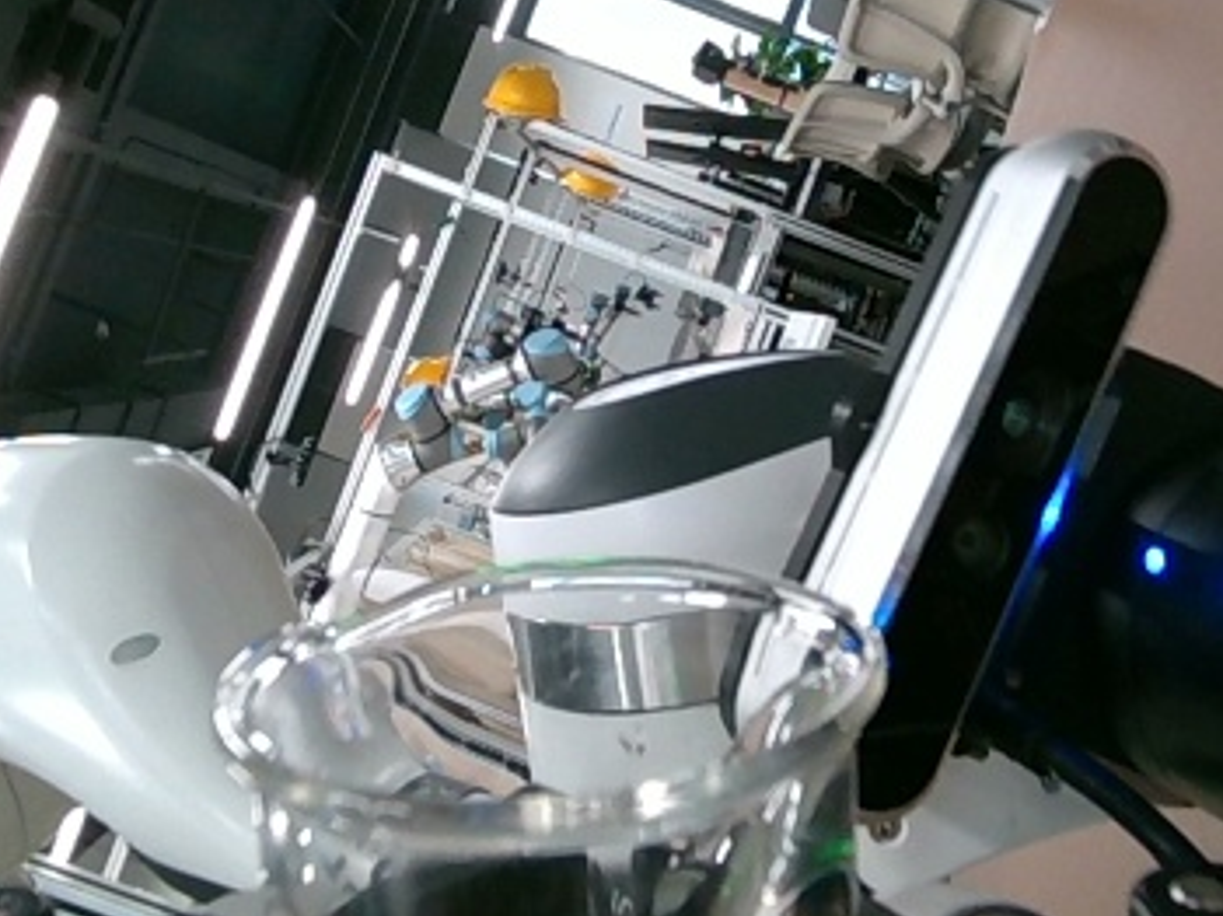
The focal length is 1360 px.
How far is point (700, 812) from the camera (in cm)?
9.7
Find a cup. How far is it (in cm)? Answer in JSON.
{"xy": [462, 749], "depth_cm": 13.2}
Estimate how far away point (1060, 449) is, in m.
0.177
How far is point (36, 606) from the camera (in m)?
0.453
